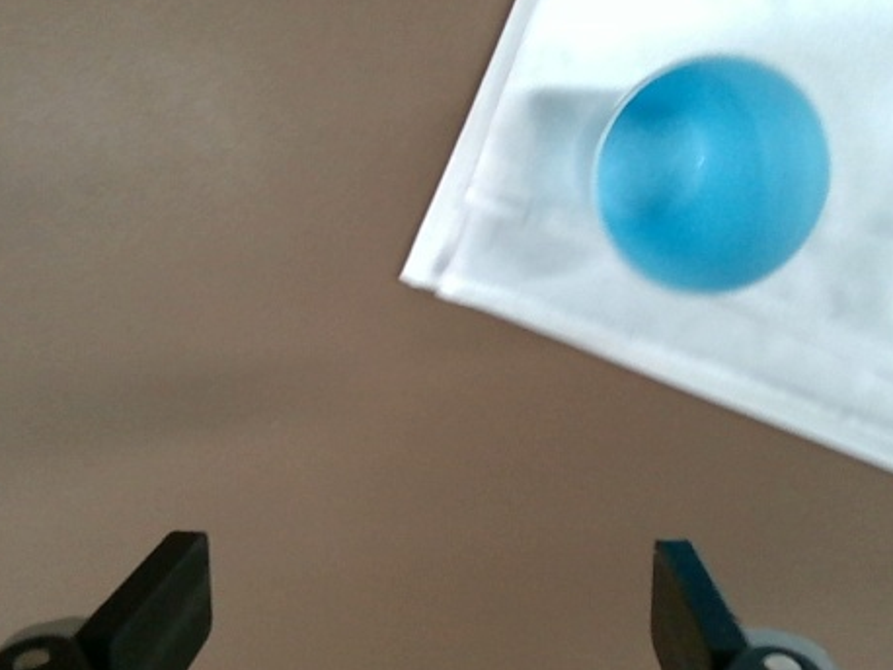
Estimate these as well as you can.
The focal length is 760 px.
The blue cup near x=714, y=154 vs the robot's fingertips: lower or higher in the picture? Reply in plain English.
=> The blue cup near x=714, y=154 is higher in the picture.
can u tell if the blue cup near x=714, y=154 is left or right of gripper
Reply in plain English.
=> In the photo, the blue cup near x=714, y=154 is found to the right of the gripper.
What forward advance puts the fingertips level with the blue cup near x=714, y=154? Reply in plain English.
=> Only counting the approach direction, the blue cup near x=714, y=154 is forward of the fingertip plane by 15.3cm.
